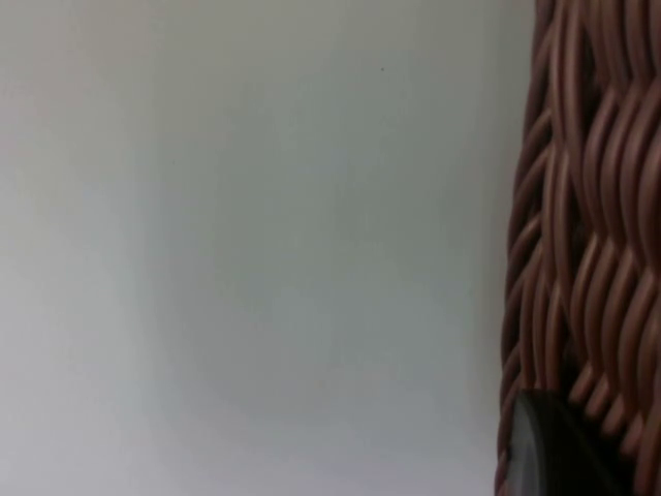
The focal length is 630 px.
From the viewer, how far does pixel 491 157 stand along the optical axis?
0.27m

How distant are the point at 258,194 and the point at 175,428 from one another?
0.328 feet

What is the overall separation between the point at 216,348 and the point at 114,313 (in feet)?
0.14

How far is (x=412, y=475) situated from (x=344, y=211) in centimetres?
12.8

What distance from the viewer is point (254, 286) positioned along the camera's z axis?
0.26m

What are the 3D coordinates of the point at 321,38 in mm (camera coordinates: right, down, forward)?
(-5, -84, 243)

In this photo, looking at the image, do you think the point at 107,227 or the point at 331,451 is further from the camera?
the point at 331,451

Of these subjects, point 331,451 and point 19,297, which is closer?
point 19,297

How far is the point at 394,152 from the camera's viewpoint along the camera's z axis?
0.852ft

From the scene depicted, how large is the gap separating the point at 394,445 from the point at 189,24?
0.20 metres

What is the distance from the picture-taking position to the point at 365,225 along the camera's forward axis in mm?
262

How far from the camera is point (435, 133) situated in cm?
26.3

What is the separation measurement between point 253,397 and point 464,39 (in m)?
0.17

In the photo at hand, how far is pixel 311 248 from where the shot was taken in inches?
10.16

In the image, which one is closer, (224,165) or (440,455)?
(224,165)

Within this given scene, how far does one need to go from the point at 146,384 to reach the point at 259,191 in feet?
0.29

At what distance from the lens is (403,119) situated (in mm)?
258

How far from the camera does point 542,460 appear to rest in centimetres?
9.1

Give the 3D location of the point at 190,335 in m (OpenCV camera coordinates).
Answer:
(-0.057, 0.030, 0.251)

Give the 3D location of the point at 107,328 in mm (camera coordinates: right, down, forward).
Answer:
(-86, 26, 242)

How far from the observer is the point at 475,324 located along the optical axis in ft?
0.94
